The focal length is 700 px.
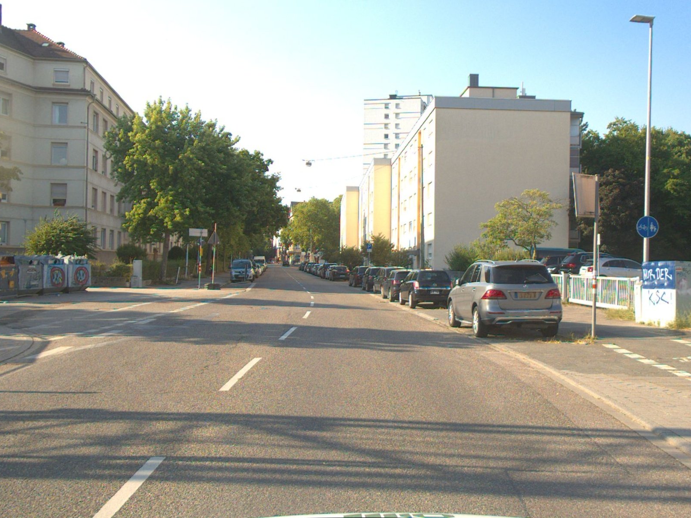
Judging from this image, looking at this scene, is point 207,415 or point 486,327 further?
point 486,327

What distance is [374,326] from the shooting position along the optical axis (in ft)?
60.1

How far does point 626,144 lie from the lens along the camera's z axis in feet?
210

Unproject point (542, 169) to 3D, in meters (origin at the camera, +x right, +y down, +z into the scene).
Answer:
(17.94, -7.78, 63.14)

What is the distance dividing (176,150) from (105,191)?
68.8 ft

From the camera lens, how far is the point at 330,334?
630 inches

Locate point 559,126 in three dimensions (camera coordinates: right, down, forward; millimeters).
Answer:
(19578, -11571, 63205)

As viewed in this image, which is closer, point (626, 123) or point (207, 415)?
point (207, 415)

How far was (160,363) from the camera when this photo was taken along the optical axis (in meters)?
10.8

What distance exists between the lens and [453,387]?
903 cm

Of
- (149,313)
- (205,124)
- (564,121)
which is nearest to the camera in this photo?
(149,313)

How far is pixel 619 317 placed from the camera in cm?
2053

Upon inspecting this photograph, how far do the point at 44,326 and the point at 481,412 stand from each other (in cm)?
1314

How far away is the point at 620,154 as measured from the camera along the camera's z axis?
63574 millimetres

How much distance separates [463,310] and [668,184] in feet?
165

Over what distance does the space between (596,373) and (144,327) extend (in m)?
10.2

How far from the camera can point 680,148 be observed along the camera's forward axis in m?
75.8

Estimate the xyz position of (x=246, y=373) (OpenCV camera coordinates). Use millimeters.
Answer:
(-1398, 1535, 9889)

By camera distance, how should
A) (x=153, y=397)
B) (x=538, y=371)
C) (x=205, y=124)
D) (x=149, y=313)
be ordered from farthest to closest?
(x=205, y=124)
(x=149, y=313)
(x=538, y=371)
(x=153, y=397)

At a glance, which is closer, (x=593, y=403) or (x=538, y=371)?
(x=593, y=403)

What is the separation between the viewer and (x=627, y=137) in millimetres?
65321

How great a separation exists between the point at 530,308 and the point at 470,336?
1.63 metres

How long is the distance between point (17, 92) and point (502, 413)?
5358cm
